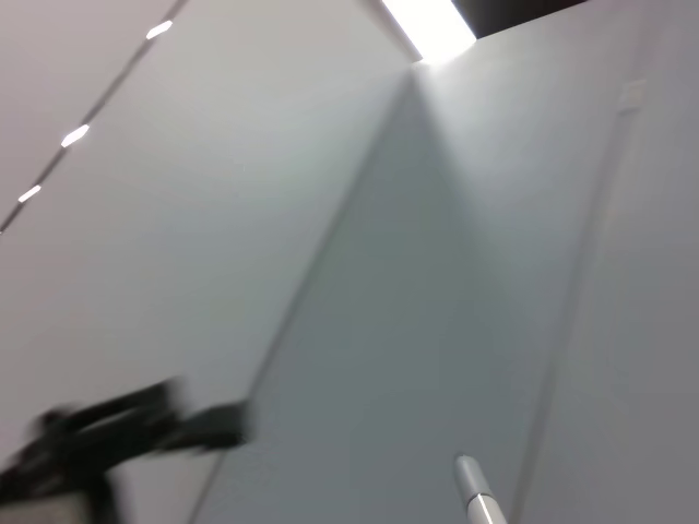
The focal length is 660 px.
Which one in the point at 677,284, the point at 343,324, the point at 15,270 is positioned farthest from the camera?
the point at 343,324

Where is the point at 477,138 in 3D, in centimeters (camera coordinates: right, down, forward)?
(15.8, -16.4, 86.6)

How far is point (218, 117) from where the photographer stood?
0.886 meters

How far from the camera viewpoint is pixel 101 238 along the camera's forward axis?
2.511 feet

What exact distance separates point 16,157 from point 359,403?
0.452 meters

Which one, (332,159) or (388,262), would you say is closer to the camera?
(388,262)

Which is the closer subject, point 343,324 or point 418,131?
point 343,324

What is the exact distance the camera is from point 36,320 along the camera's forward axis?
710mm

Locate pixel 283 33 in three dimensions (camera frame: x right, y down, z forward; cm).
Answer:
(-10.8, -33.8, 97.6)

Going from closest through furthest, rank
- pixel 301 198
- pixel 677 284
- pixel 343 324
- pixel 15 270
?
1. pixel 677 284
2. pixel 15 270
3. pixel 343 324
4. pixel 301 198

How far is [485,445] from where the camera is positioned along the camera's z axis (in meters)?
0.580

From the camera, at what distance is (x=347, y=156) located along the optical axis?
3.364 feet

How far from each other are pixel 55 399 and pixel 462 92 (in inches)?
26.16

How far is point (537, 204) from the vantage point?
71.8 cm

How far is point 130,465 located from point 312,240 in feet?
1.263

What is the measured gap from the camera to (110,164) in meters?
0.785

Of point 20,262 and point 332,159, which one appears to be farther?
point 332,159

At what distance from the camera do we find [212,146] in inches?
34.42

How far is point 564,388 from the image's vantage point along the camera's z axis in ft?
1.856

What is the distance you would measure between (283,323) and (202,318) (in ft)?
0.380

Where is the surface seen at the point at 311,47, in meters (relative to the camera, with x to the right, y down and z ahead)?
(-0.068, -0.328, 1.007)

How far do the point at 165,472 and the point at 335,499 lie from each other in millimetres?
233

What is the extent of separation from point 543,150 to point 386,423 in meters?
0.359
